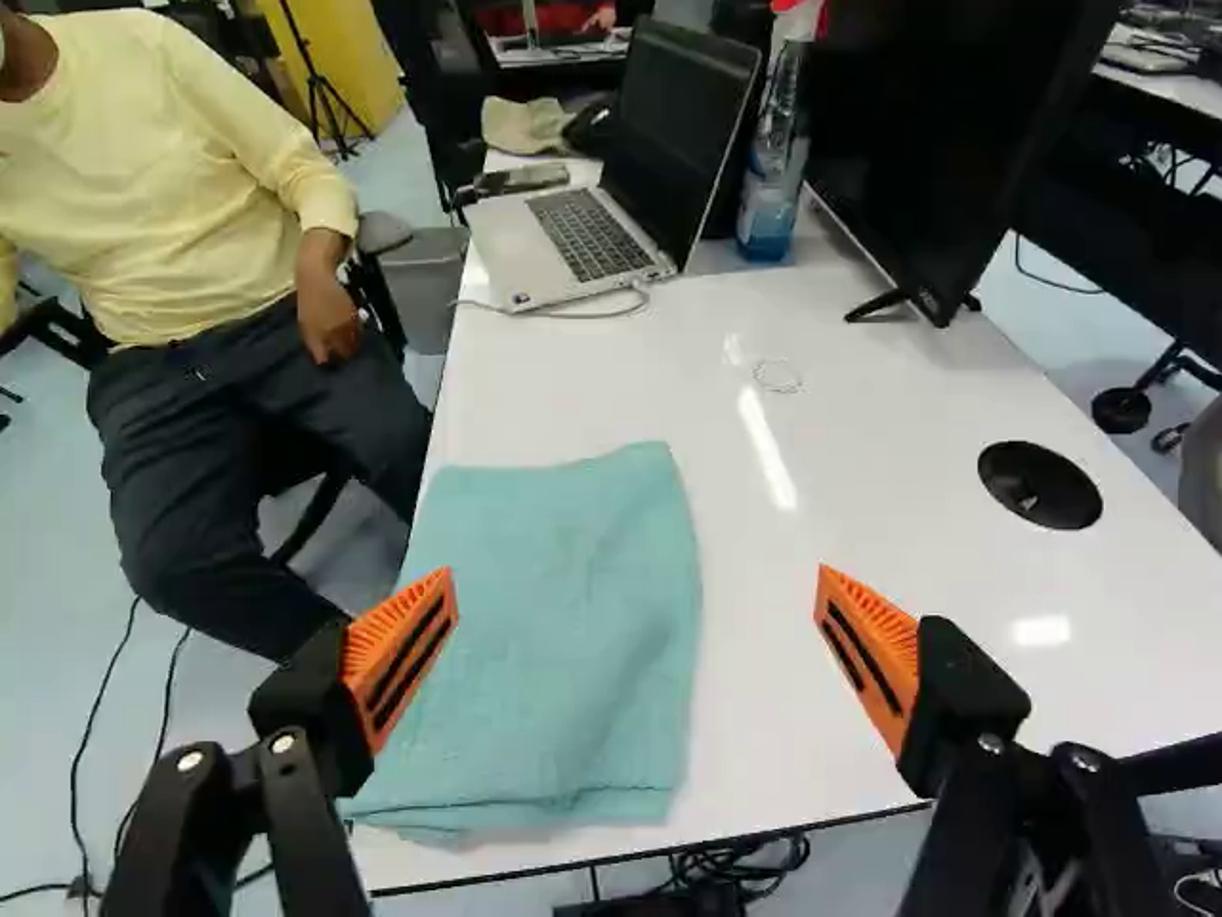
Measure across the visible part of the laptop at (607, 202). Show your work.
True span ≈ 36.4 cm
Edges: (510, 311), (749, 46)
Apparent span = √((749 - 510)² + (311 - 46)²) = 357 px
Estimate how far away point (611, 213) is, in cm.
67.2
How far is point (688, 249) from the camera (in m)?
0.560
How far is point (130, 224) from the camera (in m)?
0.632
